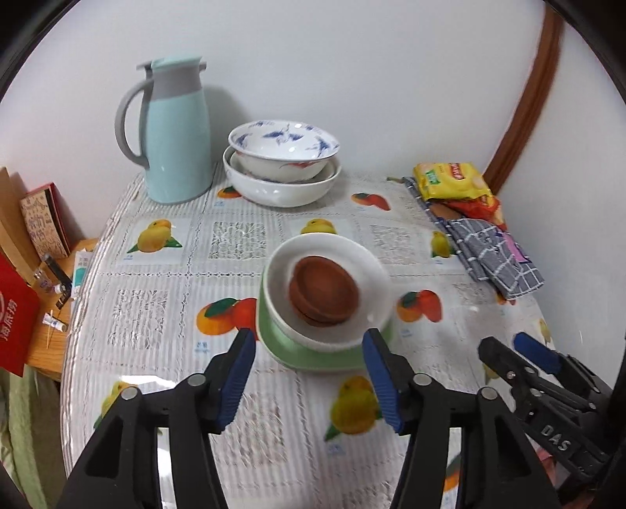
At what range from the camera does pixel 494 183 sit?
577 millimetres

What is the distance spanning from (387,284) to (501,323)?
30.0cm

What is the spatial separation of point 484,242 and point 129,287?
2.034ft

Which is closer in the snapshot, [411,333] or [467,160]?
[411,333]

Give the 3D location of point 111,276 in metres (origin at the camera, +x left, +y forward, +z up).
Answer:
(0.267, 0.244, -0.005)

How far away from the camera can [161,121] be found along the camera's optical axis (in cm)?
23.8

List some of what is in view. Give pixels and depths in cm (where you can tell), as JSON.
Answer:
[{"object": "blue-patterned bowl", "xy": [283, 148], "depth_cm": 42.0}, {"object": "teal jug", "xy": [178, 132], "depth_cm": 26.5}, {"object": "green plate", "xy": [313, 354]}, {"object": "larger white bowl", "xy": [282, 188], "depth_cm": 31.0}, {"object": "fruit-print tablecloth", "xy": [164, 274], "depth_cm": 26.7}]

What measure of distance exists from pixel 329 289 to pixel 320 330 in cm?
4.5

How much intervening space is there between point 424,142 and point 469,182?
15.8 centimetres

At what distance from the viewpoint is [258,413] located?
0.200m

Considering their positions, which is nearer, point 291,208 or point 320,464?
point 320,464

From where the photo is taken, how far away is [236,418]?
192 mm

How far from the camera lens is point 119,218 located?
1.001 ft

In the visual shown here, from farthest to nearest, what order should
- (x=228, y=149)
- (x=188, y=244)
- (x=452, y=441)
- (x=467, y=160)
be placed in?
(x=467, y=160), (x=228, y=149), (x=188, y=244), (x=452, y=441)

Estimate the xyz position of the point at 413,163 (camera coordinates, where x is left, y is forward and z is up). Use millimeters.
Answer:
(-273, 541, 286)

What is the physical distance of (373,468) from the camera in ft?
0.584

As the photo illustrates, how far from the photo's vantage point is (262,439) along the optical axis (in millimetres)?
184

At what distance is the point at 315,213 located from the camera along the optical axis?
0.385m
